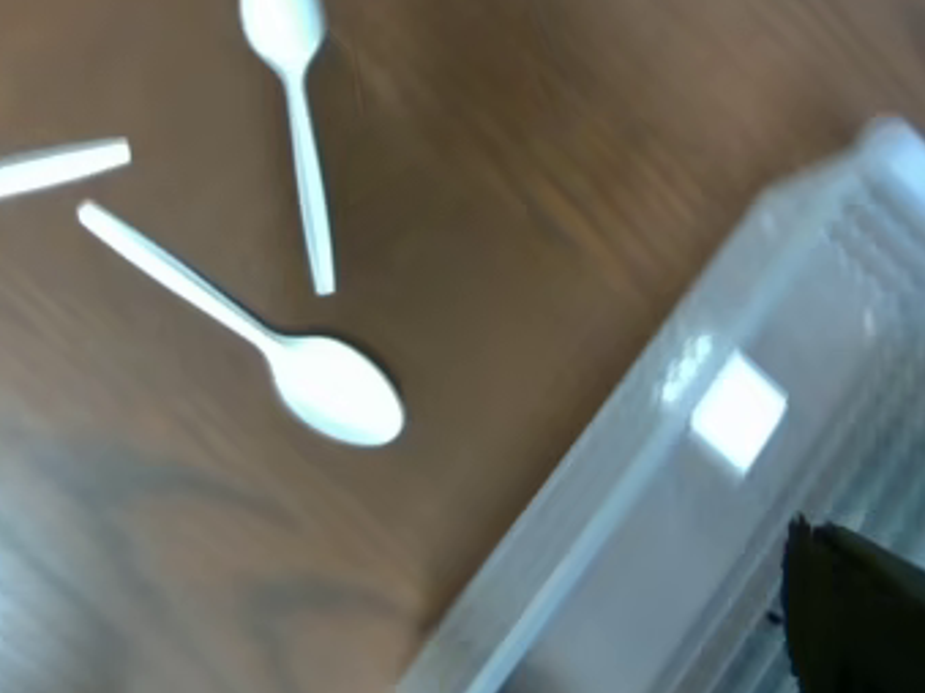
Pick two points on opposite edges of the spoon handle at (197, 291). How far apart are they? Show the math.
Actual size ≈ 10.3 cm
Opposite edges: (81, 209), (275, 346)
Apparent size = √((275 − 81)² + (346 − 209)²) = 237 px
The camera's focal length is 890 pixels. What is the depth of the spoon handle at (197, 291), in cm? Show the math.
Distance from the camera = focal length × actual size / apparent size = 890 × 10.3 / 237 = 38.7 cm
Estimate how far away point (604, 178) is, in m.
0.447
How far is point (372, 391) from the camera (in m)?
0.396
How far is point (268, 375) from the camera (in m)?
0.394
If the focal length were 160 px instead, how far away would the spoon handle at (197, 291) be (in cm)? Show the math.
Distance from the camera = focal length × actual size / apparent size = 160 × 10.3 / 237 = 7.0 cm
